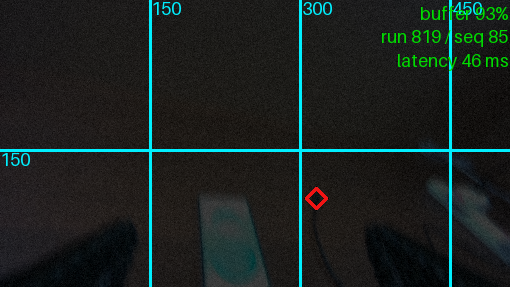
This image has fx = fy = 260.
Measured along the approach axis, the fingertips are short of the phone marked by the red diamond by 10.8in.
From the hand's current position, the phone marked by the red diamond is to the right.
